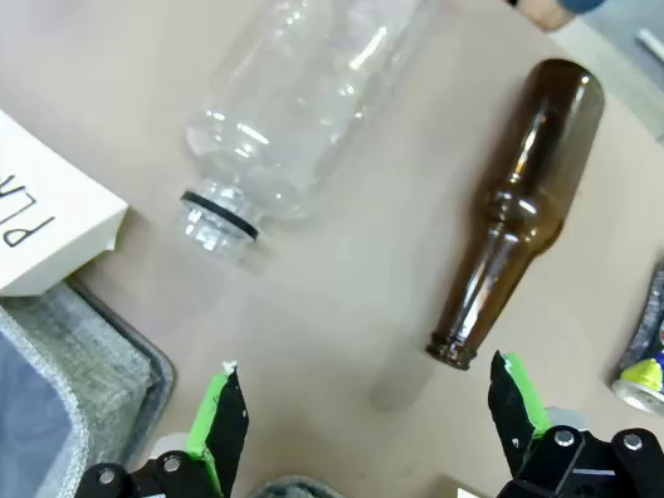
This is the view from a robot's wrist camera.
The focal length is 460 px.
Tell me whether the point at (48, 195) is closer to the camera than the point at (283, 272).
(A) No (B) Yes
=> B
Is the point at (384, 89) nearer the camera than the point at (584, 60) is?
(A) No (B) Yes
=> B
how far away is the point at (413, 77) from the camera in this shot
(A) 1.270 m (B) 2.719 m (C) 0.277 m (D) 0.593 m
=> C
